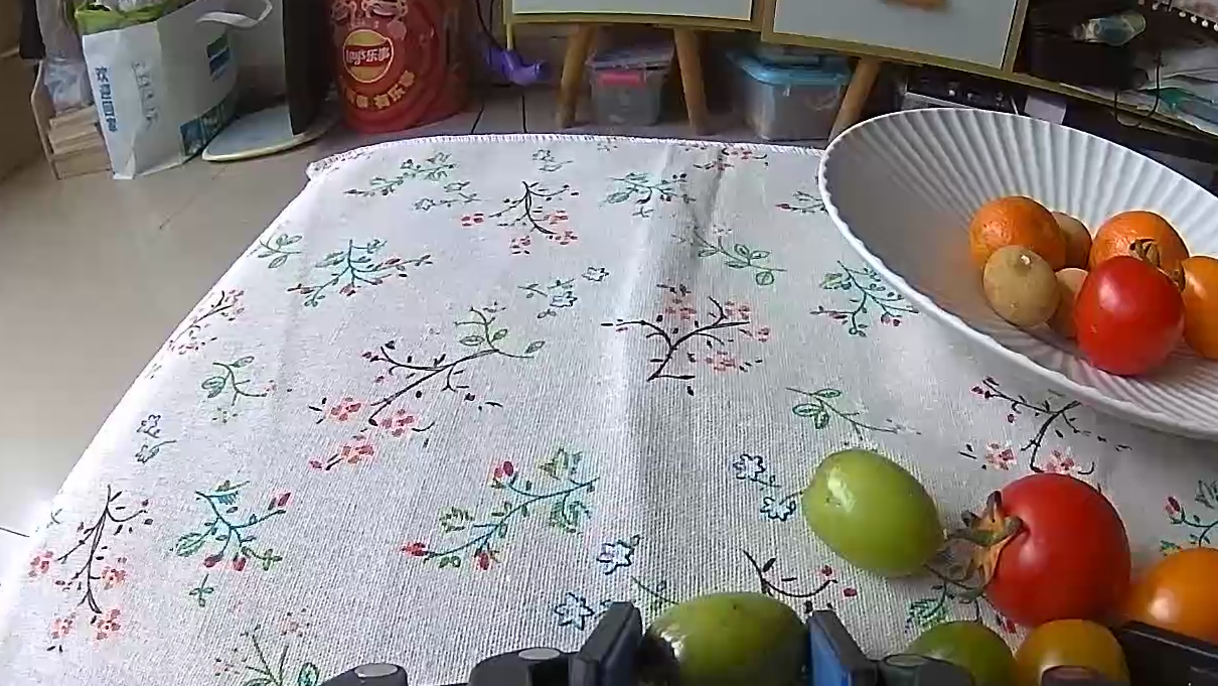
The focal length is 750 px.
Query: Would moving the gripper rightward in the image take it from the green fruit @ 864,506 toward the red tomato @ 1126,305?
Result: yes
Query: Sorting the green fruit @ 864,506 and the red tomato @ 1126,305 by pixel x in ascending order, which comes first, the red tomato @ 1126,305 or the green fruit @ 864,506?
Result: the green fruit
